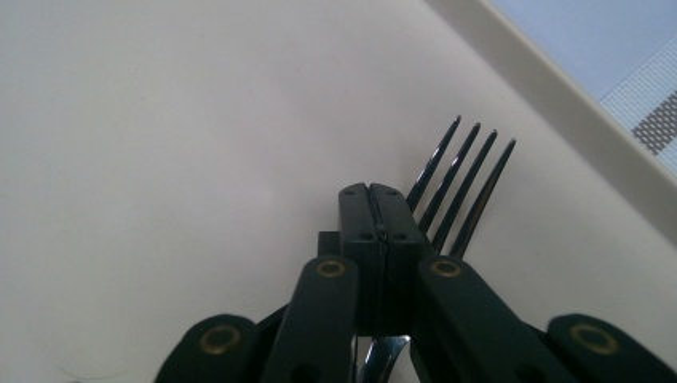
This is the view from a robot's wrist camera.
1. is there a dark fork here
Yep
